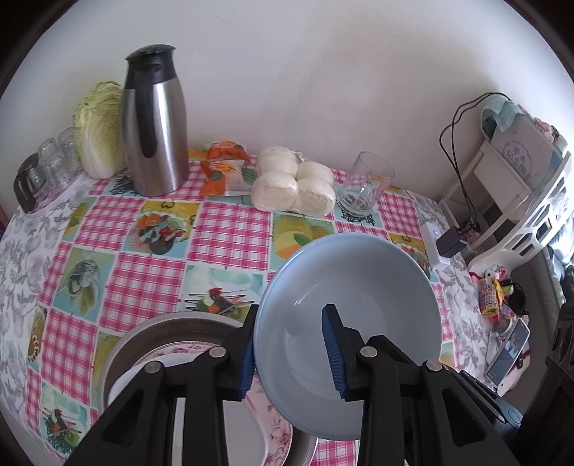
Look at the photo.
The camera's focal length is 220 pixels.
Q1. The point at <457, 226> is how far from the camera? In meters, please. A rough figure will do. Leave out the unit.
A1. 0.55

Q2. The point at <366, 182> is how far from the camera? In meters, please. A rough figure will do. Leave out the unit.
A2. 0.36

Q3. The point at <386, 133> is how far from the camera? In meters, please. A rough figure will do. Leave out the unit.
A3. 0.47

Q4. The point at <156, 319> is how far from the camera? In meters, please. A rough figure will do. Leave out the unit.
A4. 0.20

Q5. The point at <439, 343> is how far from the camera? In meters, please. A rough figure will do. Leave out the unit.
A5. 0.11

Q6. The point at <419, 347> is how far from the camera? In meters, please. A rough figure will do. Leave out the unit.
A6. 0.12

